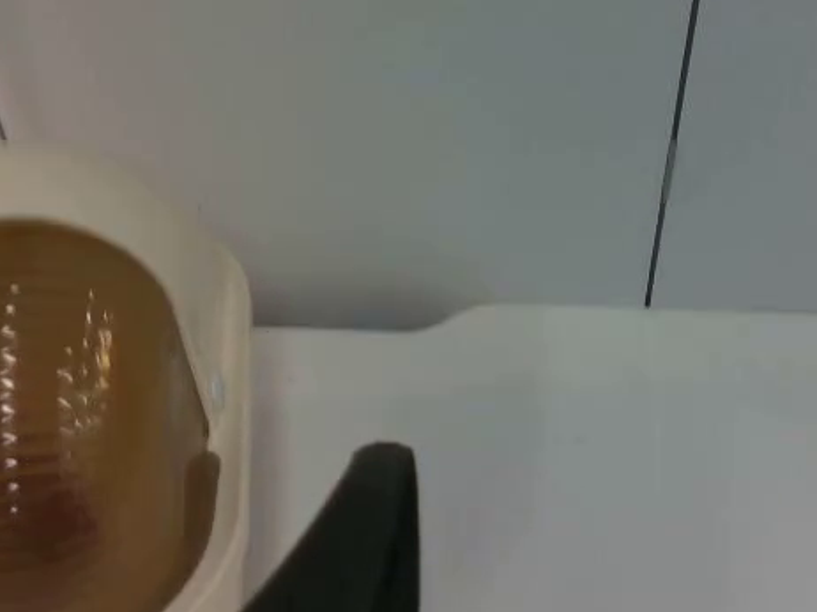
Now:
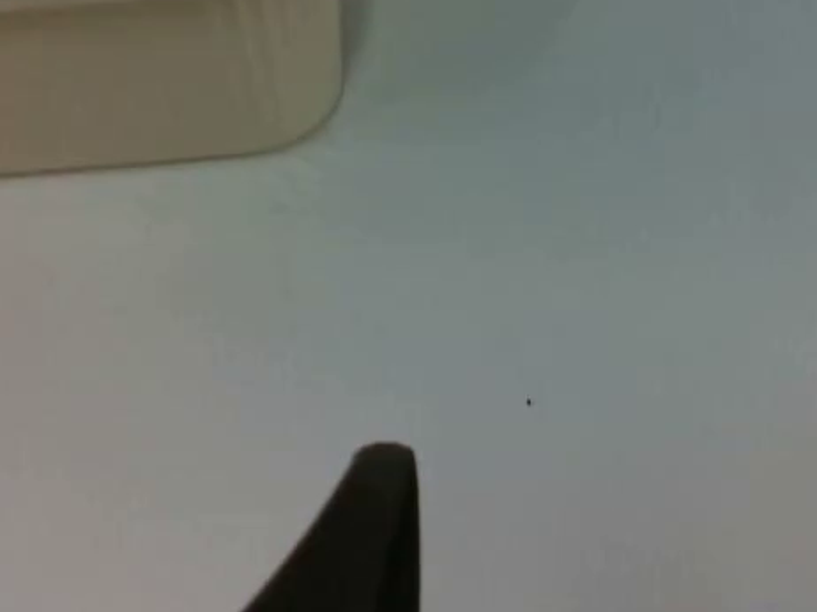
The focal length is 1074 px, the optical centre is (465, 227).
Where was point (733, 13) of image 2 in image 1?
[667, 535]
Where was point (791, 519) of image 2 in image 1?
out of view
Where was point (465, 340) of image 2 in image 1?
out of view
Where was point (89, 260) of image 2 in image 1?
out of view
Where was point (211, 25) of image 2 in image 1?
out of view
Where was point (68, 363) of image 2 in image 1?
out of view
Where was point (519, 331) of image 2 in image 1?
out of view
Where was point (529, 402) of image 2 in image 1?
out of view
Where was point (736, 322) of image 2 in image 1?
out of view
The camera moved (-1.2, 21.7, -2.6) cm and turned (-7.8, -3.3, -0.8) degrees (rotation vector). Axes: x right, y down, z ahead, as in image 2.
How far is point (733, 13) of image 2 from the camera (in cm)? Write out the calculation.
Match in image 1: (667, 535)
Lens distortion: small
With the camera's turn undone = (667, 535) rotated by (7.8, 3.3, 0.8) degrees = (722, 388)
Shift in y = 388 - 13 = 375 px
Pixels from centre = 388 - 227 = 161 px
Depth = (focal length · move down - pixels from centre · move ahead) / shift = (1074 · 21.7 - 161 · (-2.6)) / 375 = (23305.8 - (-418.6)) / 375 = 23724.4 / 375 = 63.3 cm
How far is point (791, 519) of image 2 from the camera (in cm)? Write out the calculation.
Match in image 1: out of view, so can't triangulate
Estimated depth ≈ 42.9 cm
